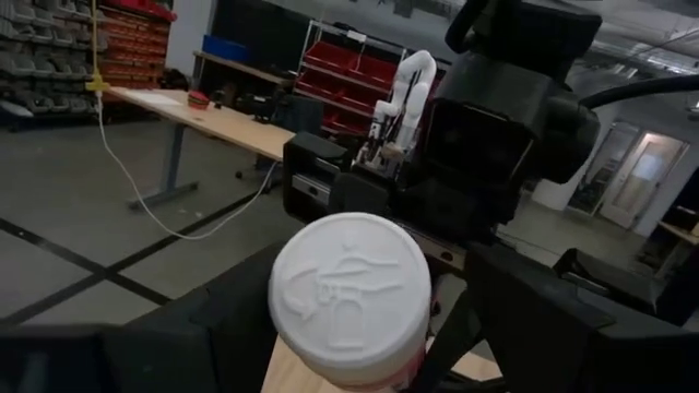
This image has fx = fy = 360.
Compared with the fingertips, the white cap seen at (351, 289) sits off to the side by 10 mm left.
